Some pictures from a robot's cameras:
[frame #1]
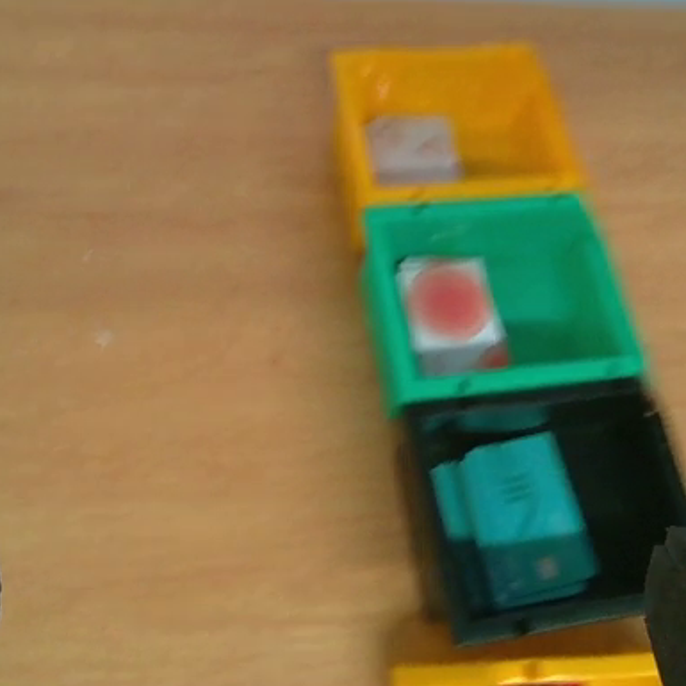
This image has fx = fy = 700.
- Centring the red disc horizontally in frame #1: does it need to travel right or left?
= left
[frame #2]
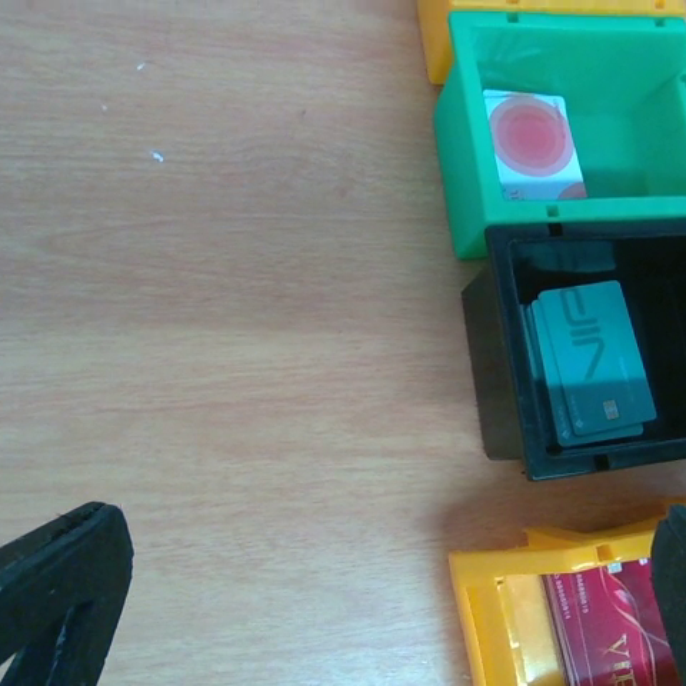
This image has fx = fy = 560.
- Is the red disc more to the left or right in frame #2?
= right
